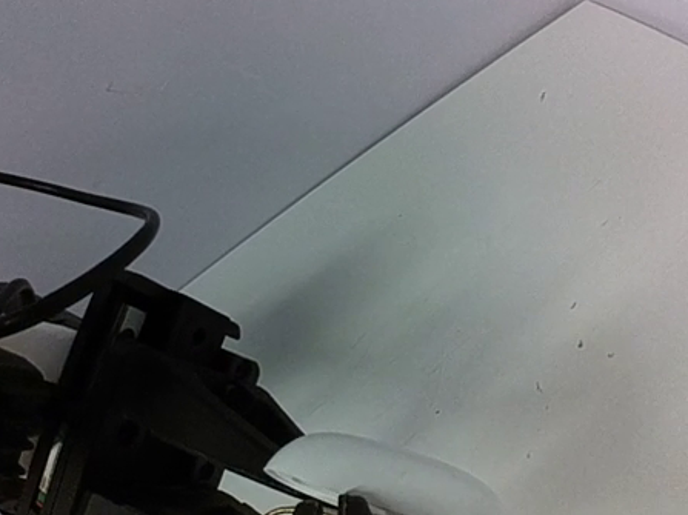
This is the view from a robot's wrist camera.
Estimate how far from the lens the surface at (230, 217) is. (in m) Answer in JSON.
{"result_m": 0.543}
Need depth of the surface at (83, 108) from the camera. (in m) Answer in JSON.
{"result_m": 0.394}
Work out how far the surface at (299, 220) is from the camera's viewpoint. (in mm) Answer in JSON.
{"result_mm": 561}
